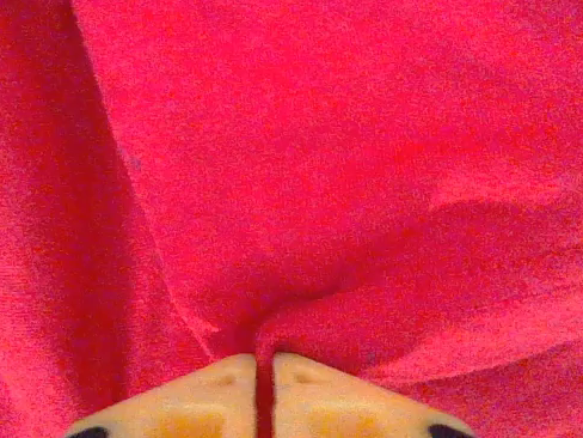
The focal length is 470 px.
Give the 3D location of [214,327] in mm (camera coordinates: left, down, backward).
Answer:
(16, 22, -96)

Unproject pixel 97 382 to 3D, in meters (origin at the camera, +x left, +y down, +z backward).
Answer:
(0.043, 0.036, -0.101)

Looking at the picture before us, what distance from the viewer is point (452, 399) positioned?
10.0cm

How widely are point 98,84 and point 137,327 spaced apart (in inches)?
2.05

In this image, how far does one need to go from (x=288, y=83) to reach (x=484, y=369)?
70mm

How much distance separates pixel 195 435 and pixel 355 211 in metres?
0.049

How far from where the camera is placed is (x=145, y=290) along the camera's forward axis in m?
0.100

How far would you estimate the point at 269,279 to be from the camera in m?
0.095

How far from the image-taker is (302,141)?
9.2 centimetres

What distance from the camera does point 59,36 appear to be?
0.087m

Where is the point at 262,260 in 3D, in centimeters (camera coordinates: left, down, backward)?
(0.6, 0.8, -9.3)

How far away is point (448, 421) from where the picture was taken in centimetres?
6.7

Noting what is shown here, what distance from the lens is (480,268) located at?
0.310ft

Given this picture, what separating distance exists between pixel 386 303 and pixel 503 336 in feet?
0.077

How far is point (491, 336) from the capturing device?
0.309 feet

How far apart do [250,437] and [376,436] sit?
0.020 meters

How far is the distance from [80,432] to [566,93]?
0.325 ft

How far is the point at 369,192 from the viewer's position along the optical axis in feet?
0.305
